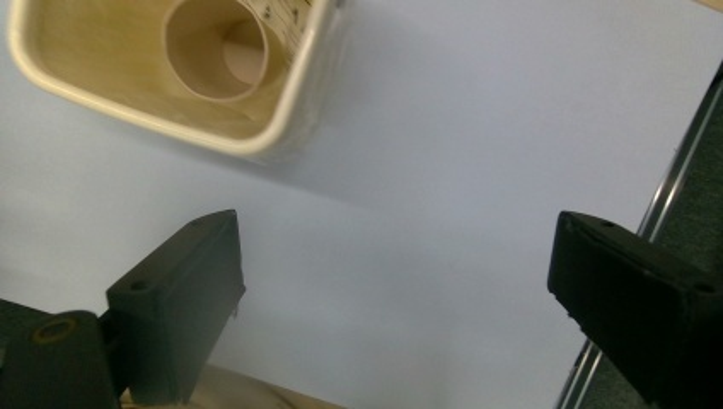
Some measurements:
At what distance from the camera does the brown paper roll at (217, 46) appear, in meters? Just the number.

0.323

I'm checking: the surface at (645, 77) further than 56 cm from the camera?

no

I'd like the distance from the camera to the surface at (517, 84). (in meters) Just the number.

0.352

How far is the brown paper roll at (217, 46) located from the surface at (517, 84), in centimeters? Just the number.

27.8

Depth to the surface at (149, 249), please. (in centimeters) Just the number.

37.6

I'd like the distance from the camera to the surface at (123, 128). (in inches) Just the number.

13.9

